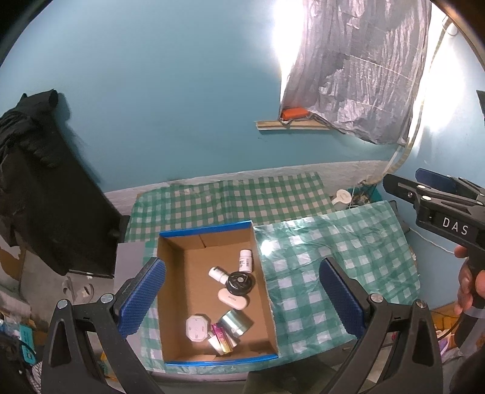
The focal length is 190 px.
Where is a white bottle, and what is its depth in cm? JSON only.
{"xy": [245, 260], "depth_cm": 44.6}
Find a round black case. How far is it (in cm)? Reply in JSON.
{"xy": [239, 282], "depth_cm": 40.2}
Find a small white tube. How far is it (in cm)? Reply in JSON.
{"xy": [218, 274], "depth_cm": 42.9}
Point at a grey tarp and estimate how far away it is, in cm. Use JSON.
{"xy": [358, 67], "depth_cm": 57.8}
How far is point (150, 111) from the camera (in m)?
0.66
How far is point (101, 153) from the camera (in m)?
0.75
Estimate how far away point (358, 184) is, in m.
1.29
